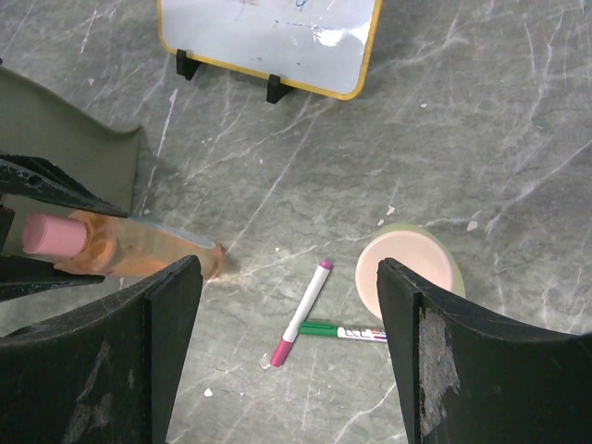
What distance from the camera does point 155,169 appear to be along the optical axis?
19.45 inches

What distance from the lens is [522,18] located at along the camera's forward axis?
14.02 inches

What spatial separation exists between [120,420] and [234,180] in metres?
0.380

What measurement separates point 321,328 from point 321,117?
0.232 m

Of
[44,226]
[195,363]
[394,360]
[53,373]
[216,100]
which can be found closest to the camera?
[53,373]

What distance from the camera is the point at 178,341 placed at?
117mm

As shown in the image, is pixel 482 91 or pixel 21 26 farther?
pixel 21 26

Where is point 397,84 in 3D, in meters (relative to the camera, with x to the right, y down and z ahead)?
(0.102, -0.145, 0.391)

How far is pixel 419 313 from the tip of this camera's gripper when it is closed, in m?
0.060

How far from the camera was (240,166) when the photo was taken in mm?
445

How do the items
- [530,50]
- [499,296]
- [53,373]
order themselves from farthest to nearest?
[530,50] → [499,296] → [53,373]

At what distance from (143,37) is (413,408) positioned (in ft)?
2.020

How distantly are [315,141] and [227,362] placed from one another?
0.269m

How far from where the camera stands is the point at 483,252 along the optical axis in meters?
0.335

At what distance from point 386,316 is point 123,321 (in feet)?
0.300

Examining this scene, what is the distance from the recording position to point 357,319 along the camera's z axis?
0.365 metres

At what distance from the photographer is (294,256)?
401mm

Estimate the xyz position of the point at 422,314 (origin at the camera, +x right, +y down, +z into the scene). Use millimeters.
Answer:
(33, 26, 100)

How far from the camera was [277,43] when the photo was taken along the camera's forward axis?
39.9cm

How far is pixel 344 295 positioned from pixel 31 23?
75.1 centimetres

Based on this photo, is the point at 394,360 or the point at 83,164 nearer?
the point at 394,360

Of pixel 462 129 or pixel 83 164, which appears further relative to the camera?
pixel 83 164

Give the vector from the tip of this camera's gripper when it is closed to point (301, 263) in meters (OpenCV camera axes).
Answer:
(0.001, 0.031, 0.247)

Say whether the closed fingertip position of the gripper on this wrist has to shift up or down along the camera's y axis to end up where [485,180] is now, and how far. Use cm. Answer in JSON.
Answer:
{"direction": "up", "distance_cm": 5.4}

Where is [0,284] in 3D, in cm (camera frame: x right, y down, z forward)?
(-20.6, 4.4, 24.5)

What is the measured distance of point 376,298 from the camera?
185 mm

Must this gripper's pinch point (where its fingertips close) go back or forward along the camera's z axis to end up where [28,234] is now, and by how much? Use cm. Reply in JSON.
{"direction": "forward", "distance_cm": 11.3}
